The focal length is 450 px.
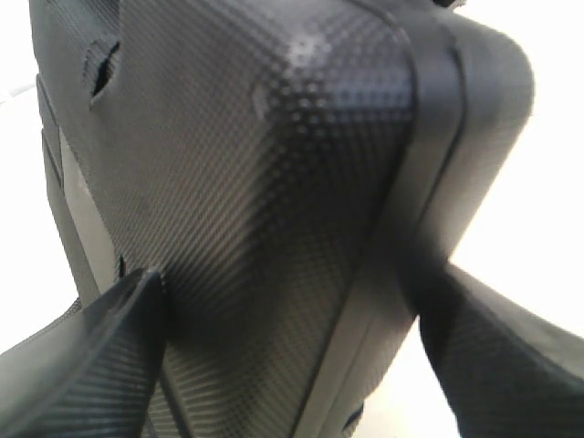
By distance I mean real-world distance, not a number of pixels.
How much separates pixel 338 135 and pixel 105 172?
85 millimetres

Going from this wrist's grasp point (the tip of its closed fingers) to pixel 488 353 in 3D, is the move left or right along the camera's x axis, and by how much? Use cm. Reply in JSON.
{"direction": "right", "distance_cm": 3.6}

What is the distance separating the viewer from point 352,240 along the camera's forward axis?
7.7cm

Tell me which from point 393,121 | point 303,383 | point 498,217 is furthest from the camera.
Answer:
point 498,217

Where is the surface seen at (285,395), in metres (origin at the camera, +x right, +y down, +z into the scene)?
(-0.001, 0.043, 0.100)

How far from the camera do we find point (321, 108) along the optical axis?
0.217ft

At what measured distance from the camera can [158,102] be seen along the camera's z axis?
9.5 centimetres

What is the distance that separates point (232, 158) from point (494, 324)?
5.7 cm

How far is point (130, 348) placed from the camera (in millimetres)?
95

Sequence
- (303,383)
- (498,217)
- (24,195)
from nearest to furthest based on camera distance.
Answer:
(303,383), (498,217), (24,195)

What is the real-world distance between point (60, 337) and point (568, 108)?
0.354 meters

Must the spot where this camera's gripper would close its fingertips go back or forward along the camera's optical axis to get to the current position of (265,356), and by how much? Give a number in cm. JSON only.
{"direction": "back", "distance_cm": 2.7}

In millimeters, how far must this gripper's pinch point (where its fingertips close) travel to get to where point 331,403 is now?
22

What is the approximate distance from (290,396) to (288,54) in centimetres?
7.3

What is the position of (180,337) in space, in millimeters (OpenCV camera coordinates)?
(-27, 33, 109)

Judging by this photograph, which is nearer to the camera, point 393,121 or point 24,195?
point 393,121

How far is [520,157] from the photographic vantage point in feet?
1.002

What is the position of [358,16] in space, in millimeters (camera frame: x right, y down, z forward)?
(10, -28, 69)

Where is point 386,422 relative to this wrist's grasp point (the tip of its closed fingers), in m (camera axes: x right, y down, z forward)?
(0.044, 0.074, 0.094)

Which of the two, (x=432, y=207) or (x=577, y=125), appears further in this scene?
(x=577, y=125)

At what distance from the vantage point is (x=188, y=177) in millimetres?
91

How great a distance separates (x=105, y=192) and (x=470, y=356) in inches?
4.11

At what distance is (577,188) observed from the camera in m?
0.281

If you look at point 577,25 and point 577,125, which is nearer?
point 577,125

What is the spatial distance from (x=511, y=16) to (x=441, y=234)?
39.9 cm

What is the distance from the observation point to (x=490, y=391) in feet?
0.277

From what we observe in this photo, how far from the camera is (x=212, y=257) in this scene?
90 mm
